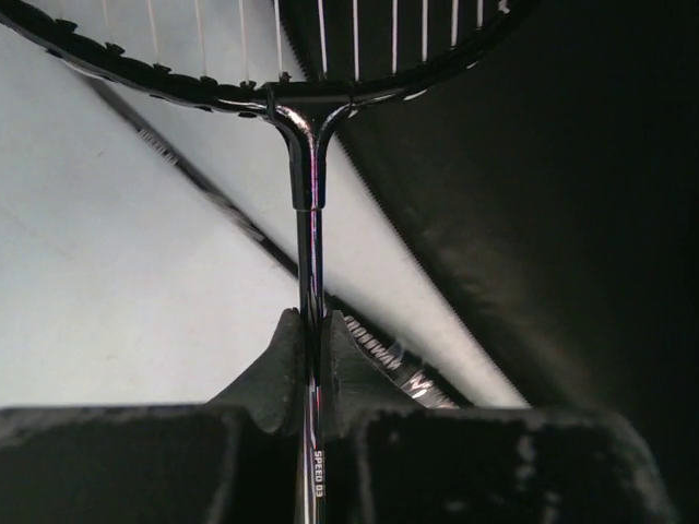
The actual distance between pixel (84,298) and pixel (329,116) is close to 17.7 cm.
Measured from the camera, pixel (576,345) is 23.1 cm away.
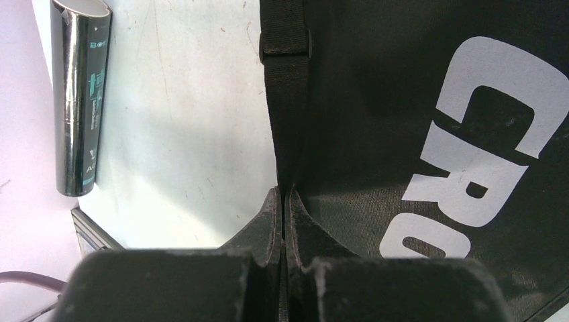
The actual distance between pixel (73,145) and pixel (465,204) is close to 60.5 cm.
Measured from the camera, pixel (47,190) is 73.9 cm away.
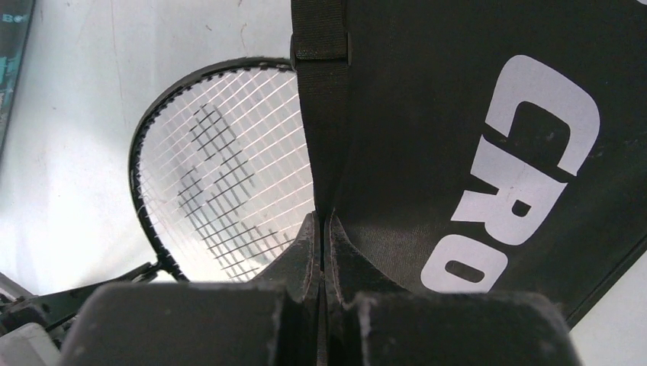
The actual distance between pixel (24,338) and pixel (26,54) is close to 37.8 cm.
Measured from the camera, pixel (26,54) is 38.5 cm away.
